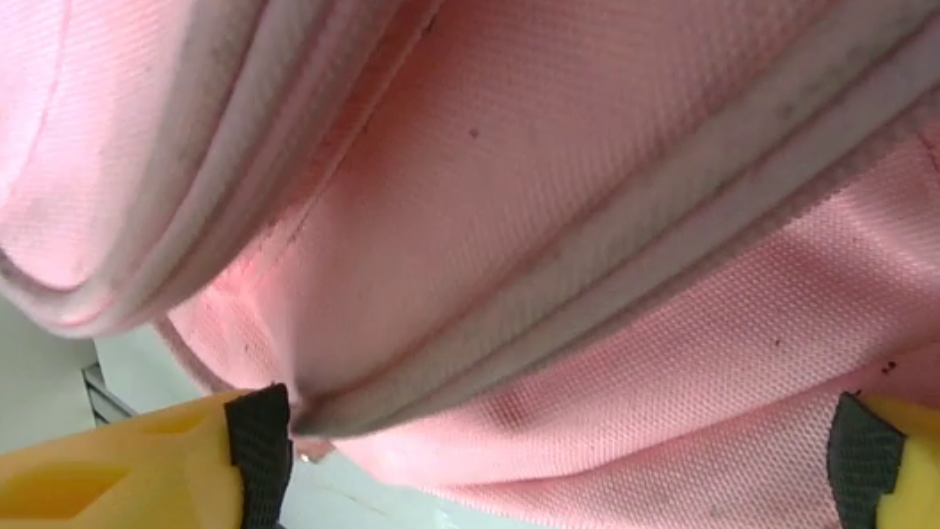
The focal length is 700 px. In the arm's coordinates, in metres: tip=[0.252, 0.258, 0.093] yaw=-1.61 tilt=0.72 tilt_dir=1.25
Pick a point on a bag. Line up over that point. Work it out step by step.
Bag: pixel (607, 105)
Going straight down, the gripper lands at: (593, 402)
Gap right in the image ~ 0.009 m
Gap up in the image ~ 0.045 m
Image right, in the arm's axes = (cos(yaw), sin(yaw)) = (cos(-1.61), sin(-1.61)) = (-0.039, -0.999)
Image up, in the arm's axes = (-sin(yaw), cos(yaw)) = (0.999, -0.039)
Move = gap right * image right + gap up * image up = 0.009 * (-0.039, -0.999) + 0.045 * (0.999, -0.039) = (0.045, -0.011) m
Goal = tip + move = (0.252, 0.258) + (0.045, -0.011) = (0.297, 0.247) m
Distance to move = sqrt(0.045**2 + (-0.011)**2) = 0.046 m
Already lined up (within 0.02 m)? 0.046 >= 0.02, so no
